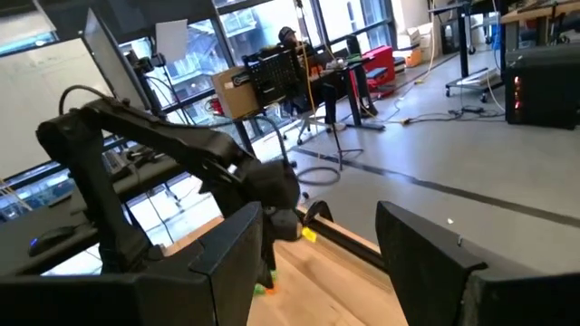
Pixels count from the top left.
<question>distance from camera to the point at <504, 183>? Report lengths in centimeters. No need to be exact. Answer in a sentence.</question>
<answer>The range from the camera to the point at <504, 183> is 195 cm.</answer>
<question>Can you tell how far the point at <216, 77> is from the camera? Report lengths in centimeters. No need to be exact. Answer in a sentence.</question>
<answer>The range from the camera to the point at <216, 77> is 231 cm.</answer>
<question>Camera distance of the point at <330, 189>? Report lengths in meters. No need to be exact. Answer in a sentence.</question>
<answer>In this image, the depth of the point at <330, 189> is roughly 2.55 m.</answer>
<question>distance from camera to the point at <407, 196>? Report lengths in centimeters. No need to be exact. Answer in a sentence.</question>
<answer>The depth of the point at <407, 196> is 214 cm.</answer>
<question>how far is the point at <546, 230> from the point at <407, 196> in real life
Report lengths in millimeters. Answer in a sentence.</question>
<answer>Going straight from the point at <407, 196> to the point at <546, 230> covers 799 mm.</answer>
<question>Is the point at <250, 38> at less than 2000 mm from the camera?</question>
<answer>no</answer>
